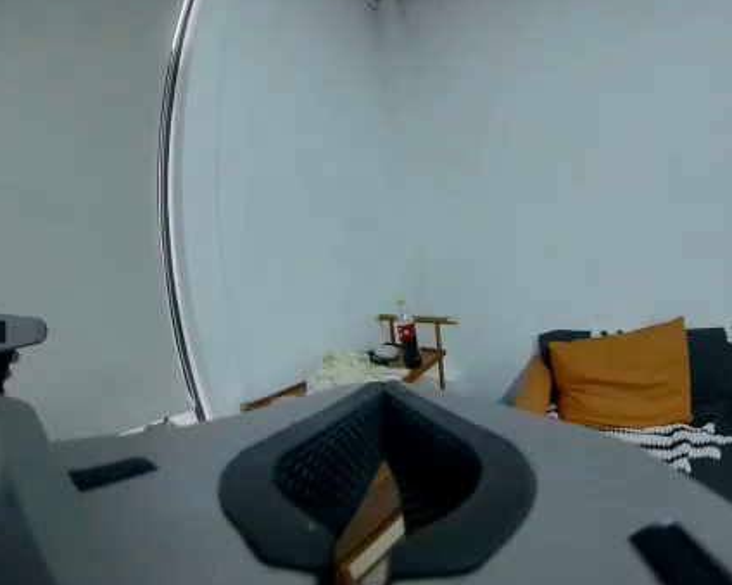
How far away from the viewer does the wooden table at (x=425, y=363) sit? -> 89.9 centimetres
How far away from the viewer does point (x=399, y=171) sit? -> 128.4 centimetres
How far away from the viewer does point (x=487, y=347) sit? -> 118.6 centimetres
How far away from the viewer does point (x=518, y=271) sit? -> 104.2 centimetres
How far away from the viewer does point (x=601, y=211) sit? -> 78.3 centimetres
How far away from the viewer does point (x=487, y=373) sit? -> 120.3 centimetres
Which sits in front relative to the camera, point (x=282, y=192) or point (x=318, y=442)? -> Point (x=318, y=442)
